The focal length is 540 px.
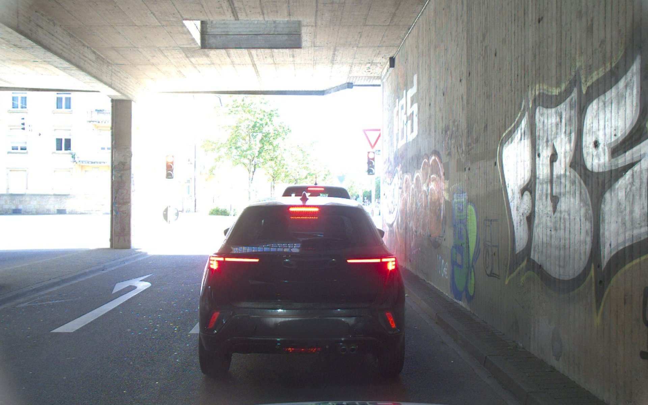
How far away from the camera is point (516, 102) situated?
19.1ft

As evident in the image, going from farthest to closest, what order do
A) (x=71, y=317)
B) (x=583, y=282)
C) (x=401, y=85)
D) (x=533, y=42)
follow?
1. (x=401, y=85)
2. (x=71, y=317)
3. (x=533, y=42)
4. (x=583, y=282)

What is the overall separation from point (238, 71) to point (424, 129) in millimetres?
6484

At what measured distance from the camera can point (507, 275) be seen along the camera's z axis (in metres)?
6.00

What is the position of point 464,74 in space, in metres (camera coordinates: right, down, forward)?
(1.89, -1.67, 7.63)

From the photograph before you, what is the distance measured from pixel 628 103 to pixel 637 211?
726 millimetres

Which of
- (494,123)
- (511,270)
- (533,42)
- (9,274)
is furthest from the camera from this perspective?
(9,274)

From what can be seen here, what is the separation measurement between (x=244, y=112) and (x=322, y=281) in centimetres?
5193

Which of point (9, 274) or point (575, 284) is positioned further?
point (9, 274)

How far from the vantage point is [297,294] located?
429cm

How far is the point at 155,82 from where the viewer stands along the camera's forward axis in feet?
52.1

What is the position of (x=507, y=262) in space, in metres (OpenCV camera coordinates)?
(1.98, 0.66, 6.03)

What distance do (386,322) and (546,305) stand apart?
167 cm

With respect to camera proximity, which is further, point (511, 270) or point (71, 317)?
point (71, 317)

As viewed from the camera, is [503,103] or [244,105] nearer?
[503,103]

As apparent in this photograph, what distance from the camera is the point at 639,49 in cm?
364

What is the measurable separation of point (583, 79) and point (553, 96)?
585 millimetres

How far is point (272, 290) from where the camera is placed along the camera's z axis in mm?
4232

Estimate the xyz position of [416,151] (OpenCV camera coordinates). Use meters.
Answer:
(1.77, -0.92, 11.05)

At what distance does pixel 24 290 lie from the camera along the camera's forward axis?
27.7 ft

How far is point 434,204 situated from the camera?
950 cm

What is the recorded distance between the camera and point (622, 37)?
3.85 metres

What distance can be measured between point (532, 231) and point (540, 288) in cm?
54
